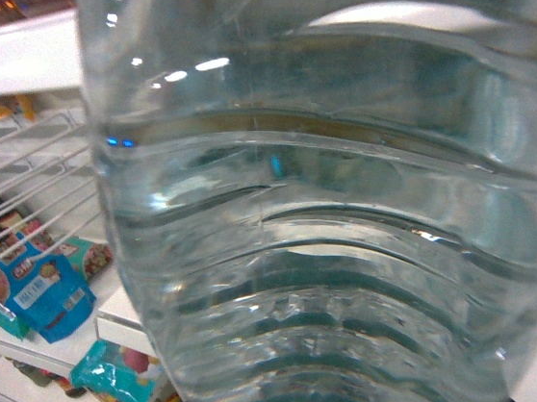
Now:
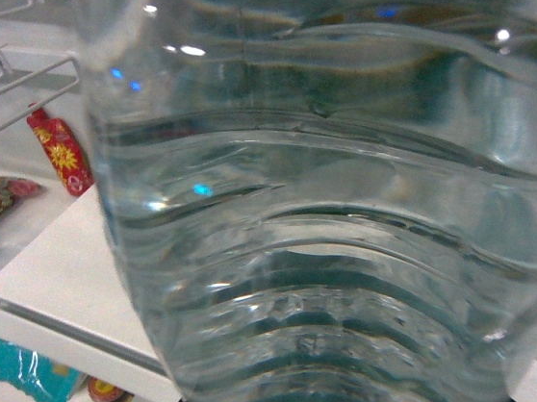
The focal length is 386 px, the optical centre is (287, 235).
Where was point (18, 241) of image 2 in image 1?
[110, 291]
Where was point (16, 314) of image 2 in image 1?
[119, 322]
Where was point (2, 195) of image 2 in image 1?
[99, 257]
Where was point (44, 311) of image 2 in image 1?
[135, 319]
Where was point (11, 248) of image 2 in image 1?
[105, 297]
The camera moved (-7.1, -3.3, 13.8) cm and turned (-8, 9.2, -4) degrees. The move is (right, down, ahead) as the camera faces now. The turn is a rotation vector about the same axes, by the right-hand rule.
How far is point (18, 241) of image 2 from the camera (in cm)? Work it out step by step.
Same point in image 1: (110, 291)
Lens distortion: small
Without the rotation = (110, 291) rotated by (8, -9.2, 4) degrees = (28, 224)
Disparity in y = 224 - 241 = -17 px
Pixels from centre = 224 - 235 = -11 px
Depth = (focal length * move down - pixels from centre * move ahead) / disparity = (386 * (-3.3) - (-11) * 13.8) / (-17) = (-1273.8 - (-151.8)) / (-17) = -1122 / (-17) = 66.0 cm
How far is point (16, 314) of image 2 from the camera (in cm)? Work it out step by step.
Same point in image 1: (119, 322)
Lens distortion: small
Without the rotation = (119, 322) rotated by (8, -9.2, 4) degrees = (39, 257)
Disparity in y = 257 - 314 = -57 px
Pixels from centre = 257 - 235 = 22 px
Depth = (focal length * move down - pixels from centre * move ahead) / disparity = (386 * (-3.3) - 22 * 13.8) / (-57) = (-1273.8 - 303.6) / (-57) = -1577.4 / (-57) = 27.7 cm
